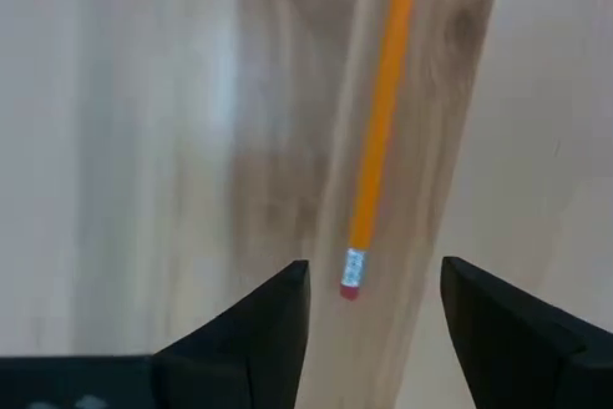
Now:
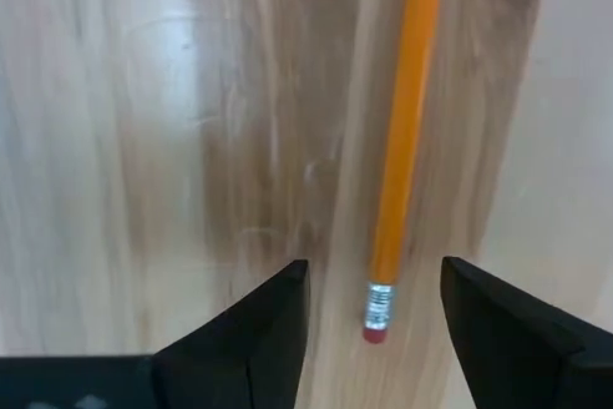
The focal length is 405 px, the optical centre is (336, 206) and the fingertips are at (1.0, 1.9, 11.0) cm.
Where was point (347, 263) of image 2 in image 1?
[331, 234]
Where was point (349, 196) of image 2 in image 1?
[335, 181]
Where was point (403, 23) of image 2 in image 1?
[381, 55]
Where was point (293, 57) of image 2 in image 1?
[303, 75]
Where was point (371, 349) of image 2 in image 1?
[347, 304]
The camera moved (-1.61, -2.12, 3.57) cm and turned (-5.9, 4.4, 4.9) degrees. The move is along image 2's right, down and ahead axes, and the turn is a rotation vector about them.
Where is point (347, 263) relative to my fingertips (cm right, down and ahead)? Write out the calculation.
Match in image 1: (331, 234)
Lens distortion: small
Without the rotation = (331, 234) rotated by (5.9, -4.4, -4.9) degrees = (300, 194)
Parallax in y = 194 - 263 = -69 px
Pixels from centre = 194 - 206 = -12 px
Depth = (focal length × move down - pixels from centre × move ahead) / parallax = (405 × (-2.12) - (-12) × 3.57) / (-69) = (-858.6 - (-42.84)) / (-69) = -815.76 / (-69) = 11.8 cm
Right of the camera = (x - centre x) × depth / focal length = (347 - 336) × 11.8 / 405 = 0.3 cm
Down from the camera = (y - centre y) × depth / focal length = (263 - 206) × 11.8 / 405 = 1.7 cm
Offset = (right, down, depth) - fingertips = (0.3, 1.7, 11.8) - (1.0, 1.9, 11.0) = (-0.7, -0.2, 0.8) cm
Would closing now pinch that exact spot? maybe
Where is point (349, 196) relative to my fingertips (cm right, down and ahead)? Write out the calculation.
Match in image 1: (335, 181)
Lens distortion: small
Without the rotation = (335, 181) rotated by (5.9, -4.4, -4.9) degrees = (300, 140)
Parallax in y = 140 - 196 = -56 px
Pixels from centre = 140 - 206 = -66 px
Depth = (focal length × move down - pixels from centre × move ahead) / parallax = (405 × (-2.12) - (-66) × 3.57) / (-56) = (-858.6 - (-235.62)) / (-56) = -622.98 / (-56) = 11.1 cm
Right of the camera = (x - centre x) × depth / focal length = (349 - 336) × 11.1 / 405 = 0.4 cm
Down from the camera = (y - centre y) × depth / focal length = (196 - 206) × 11.1 / 405 = -0.3 cm
Offset = (right, down, depth) - fingertips = (0.4, -0.3, 11.1) - (1.0, 1.9, 11.0) = (-0.6, -2.2, 0.1) cm
Would closing now pinch that exact spot? no
